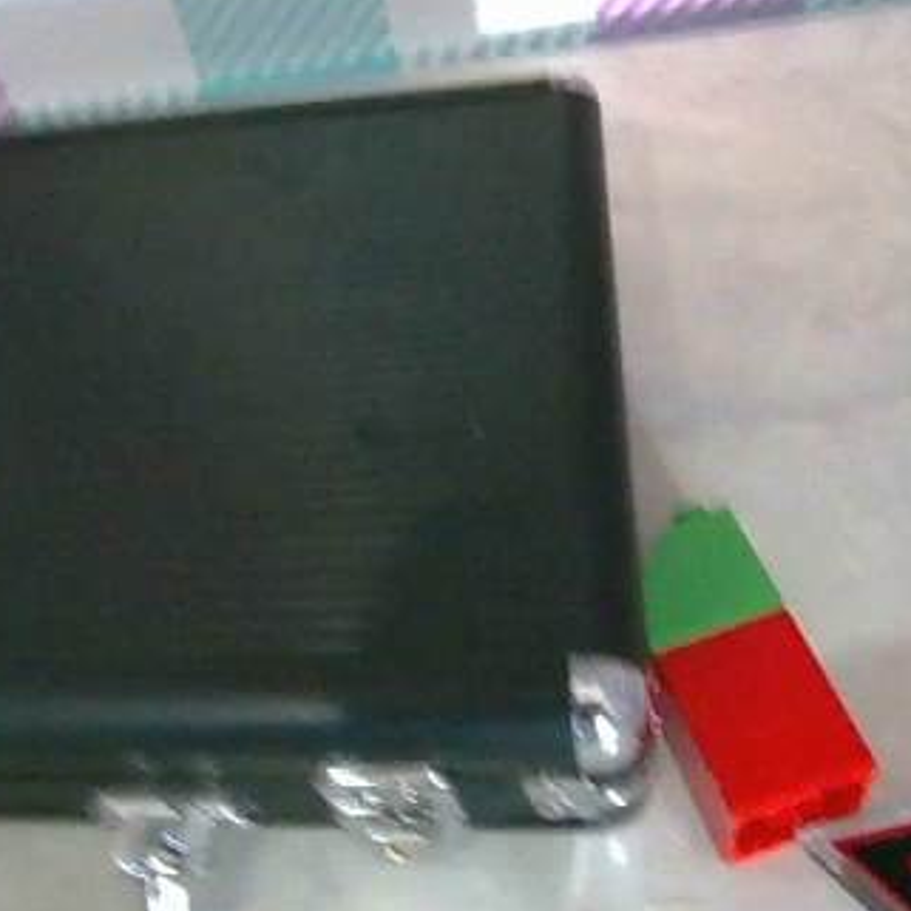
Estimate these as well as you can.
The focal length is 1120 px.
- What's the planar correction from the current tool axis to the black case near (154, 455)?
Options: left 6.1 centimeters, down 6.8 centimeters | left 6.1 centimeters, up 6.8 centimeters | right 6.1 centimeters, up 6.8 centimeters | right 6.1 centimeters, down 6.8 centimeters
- left 6.1 centimeters, down 6.8 centimeters
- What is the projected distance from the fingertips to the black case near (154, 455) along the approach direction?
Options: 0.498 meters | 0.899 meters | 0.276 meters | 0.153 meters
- 0.153 meters
